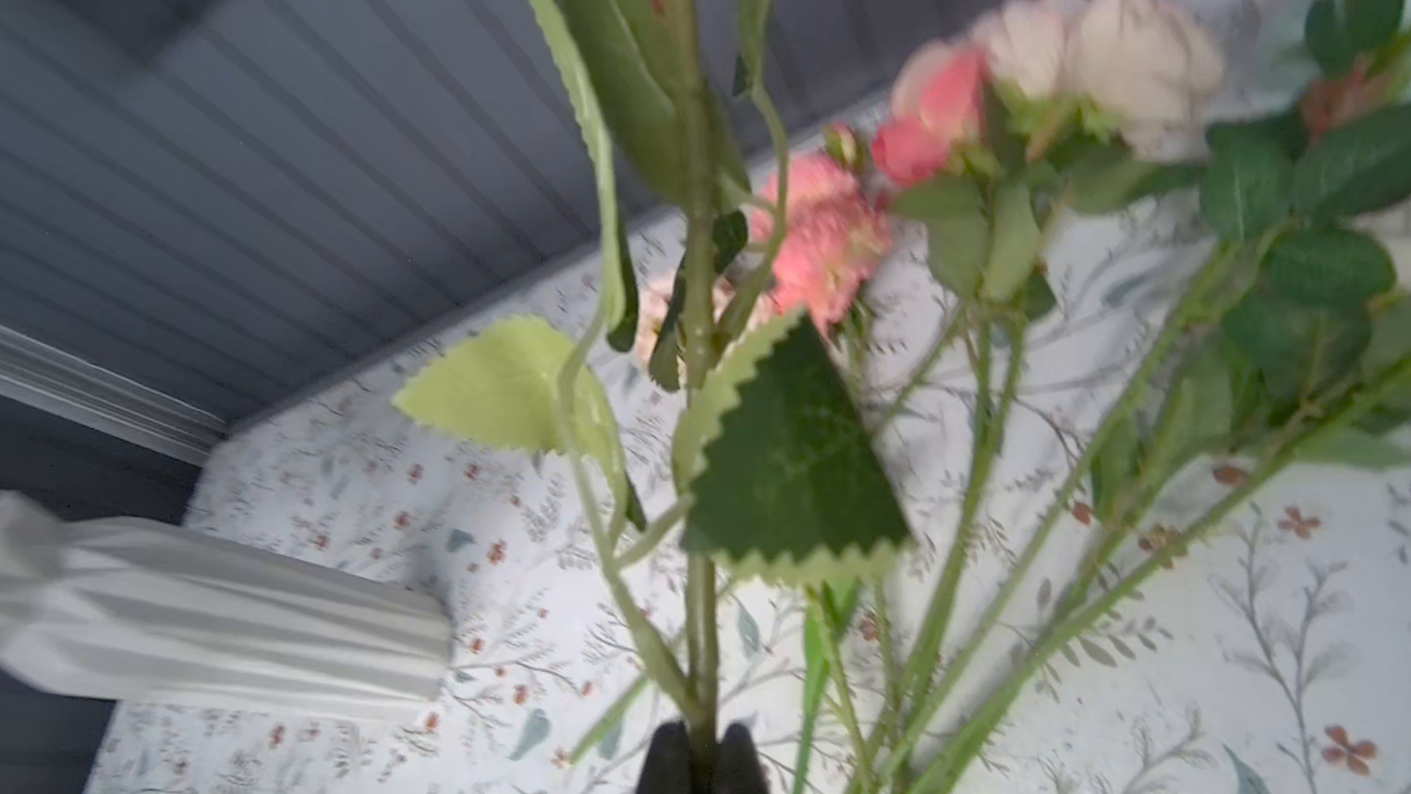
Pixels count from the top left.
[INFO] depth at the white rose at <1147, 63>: 30 centimeters
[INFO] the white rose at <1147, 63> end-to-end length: 7 centimeters
